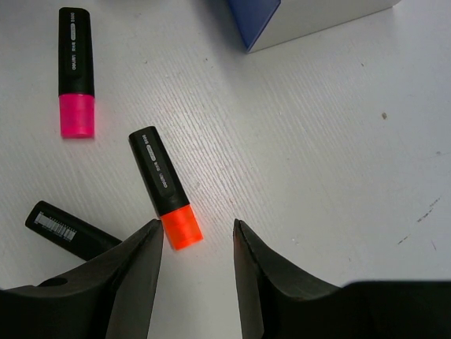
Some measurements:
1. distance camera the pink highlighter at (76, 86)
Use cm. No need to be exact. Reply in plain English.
The pink highlighter at (76, 86) sits 24 centimeters from the camera.
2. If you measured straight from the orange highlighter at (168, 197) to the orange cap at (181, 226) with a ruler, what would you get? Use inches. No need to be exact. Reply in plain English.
The orange highlighter at (168, 197) and the orange cap at (181, 226) sit about 1 inch from each other.
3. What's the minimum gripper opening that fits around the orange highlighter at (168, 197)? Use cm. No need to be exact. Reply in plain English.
The width of the orange highlighter at (168, 197) is 3 centimeters.
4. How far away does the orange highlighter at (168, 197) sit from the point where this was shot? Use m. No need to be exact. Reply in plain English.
The distance from the camera to the orange highlighter at (168, 197) is 0.25 meters.
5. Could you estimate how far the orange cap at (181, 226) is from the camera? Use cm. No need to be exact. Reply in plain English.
In this image, the depth of the orange cap at (181, 226) is roughly 26 centimeters.
